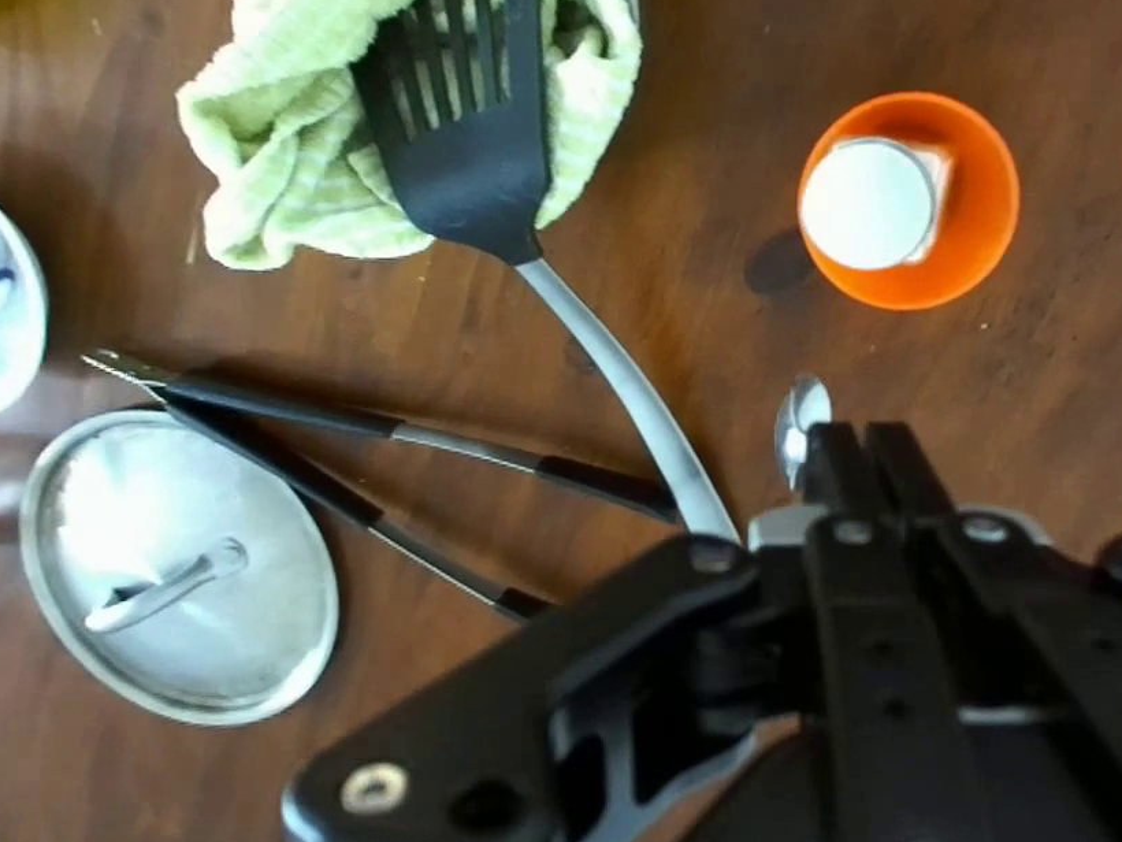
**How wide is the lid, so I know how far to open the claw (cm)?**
About 19.4 centimetres.

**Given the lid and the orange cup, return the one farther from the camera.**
The lid.

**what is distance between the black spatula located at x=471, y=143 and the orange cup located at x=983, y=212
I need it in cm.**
About 18.9 centimetres.

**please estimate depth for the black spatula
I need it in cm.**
About 36.7 centimetres.

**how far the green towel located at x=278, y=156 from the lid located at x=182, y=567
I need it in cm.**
About 29.5 centimetres.

